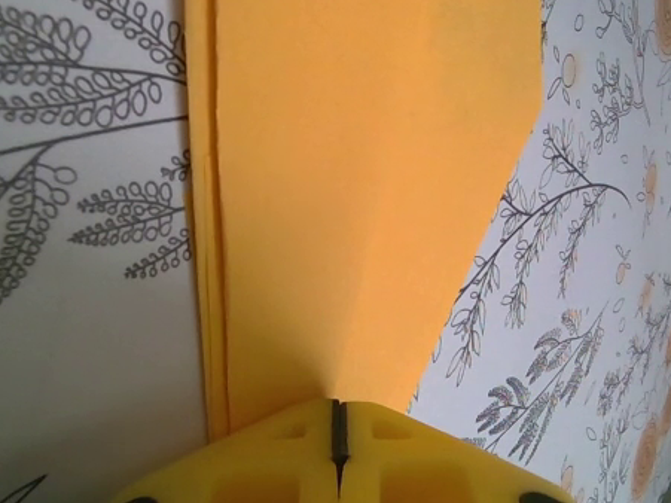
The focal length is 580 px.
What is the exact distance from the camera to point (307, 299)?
9.0cm

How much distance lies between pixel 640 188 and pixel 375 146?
160mm

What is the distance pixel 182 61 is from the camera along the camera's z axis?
0.069m

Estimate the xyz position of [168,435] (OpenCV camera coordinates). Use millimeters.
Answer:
(-22, 24, 77)

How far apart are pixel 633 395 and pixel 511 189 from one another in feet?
0.512

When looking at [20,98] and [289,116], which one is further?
[289,116]

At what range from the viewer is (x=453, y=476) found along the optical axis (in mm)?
71

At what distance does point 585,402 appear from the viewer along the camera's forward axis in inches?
7.94

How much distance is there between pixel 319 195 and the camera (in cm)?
8.8

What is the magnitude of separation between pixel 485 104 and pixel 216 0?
0.068m

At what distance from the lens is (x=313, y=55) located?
83 millimetres

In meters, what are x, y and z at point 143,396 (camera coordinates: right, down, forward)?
(-0.024, 0.018, 0.073)

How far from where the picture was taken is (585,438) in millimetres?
207

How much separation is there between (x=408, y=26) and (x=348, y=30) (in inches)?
0.62

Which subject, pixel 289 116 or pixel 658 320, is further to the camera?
pixel 658 320

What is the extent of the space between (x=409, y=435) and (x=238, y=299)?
2.9 cm

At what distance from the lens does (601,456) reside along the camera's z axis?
0.741 feet

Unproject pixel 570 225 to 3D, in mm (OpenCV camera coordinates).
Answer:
(68, -8, 169)

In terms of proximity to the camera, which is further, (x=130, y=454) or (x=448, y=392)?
(x=448, y=392)

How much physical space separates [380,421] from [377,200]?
1.42 inches

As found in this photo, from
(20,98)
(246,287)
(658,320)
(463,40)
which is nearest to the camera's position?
(20,98)

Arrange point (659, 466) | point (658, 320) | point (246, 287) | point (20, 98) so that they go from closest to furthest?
point (20, 98) → point (246, 287) → point (658, 320) → point (659, 466)

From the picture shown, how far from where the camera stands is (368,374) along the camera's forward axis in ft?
0.343
